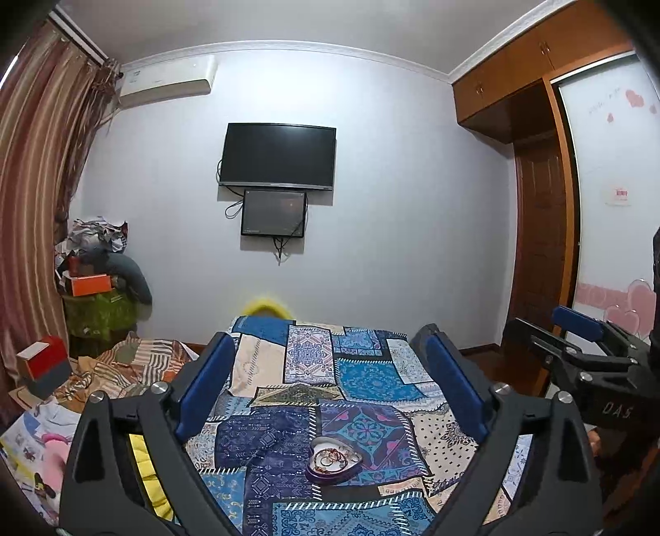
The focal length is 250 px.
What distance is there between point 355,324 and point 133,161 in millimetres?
2113

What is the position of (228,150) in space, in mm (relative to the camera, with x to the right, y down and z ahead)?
(-665, -749, 1427)

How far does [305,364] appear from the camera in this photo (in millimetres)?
824

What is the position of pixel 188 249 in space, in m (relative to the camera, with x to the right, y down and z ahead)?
(-0.968, -0.112, 1.526)

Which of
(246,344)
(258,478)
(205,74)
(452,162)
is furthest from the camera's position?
(452,162)

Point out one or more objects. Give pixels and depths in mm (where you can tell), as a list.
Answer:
- patchwork bedspread [371,371]: 837 mm
- wooden wardrobe [536,230]: 1623 mm
- small heart-shaped purple jewelry box [334,460]: 352 mm
- TV [279,156]: 1491 mm
- cluttered stand [99,288]

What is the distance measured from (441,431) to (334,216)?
1433 millimetres

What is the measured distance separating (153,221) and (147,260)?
28.0 centimetres

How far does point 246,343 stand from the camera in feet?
2.677

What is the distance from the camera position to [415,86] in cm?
165.8

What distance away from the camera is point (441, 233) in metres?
1.819

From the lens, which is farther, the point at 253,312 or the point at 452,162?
the point at 452,162

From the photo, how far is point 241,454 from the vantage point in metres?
0.349

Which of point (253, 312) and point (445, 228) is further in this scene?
point (445, 228)

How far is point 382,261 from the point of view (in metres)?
1.760

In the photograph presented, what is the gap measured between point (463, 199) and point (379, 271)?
94.8cm

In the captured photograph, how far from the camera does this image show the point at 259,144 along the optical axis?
4.788 feet

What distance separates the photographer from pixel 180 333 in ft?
5.142
